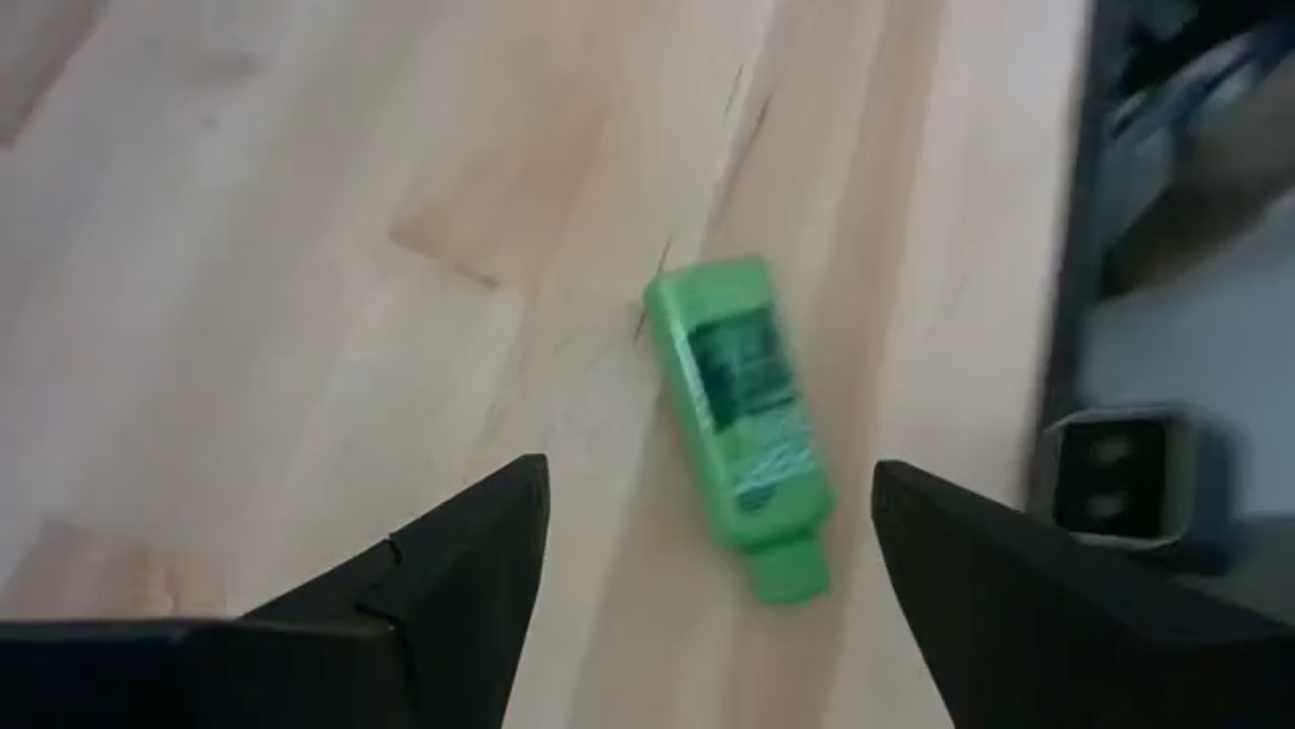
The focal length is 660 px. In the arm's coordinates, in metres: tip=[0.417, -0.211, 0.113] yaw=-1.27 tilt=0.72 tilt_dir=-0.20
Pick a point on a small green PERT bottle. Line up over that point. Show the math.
Small green PERT bottle: pixel (709, 302)
Going straight down, the gripper lands at: (572, 511)
Gap right in the picture ≈ 0.029 m
Gap up in the picture ≈ 0.056 m
Picture right, in the arm's axes = (cos(yaw), sin(yaw)) = (cos(-1.27), sin(-1.27)) = (0.296, -0.955)
Picture up, in the arm's axes = (-sin(yaw), cos(yaw)) = (0.955, 0.296)
Move = gap right * picture right + gap up * picture up = 0.029 * (0.296, -0.955) + 0.056 * (0.955, 0.296) = (0.062, -0.011) m
Target = tip + move = (0.417, -0.211) + (0.062, -0.011) = (0.479, -0.222) m
Distance to move = sqrt(0.062^2 + (-0.011)^2) = 0.063 m
Lined up already (within 0.02 m)? 0.063 >= 0.02, so no
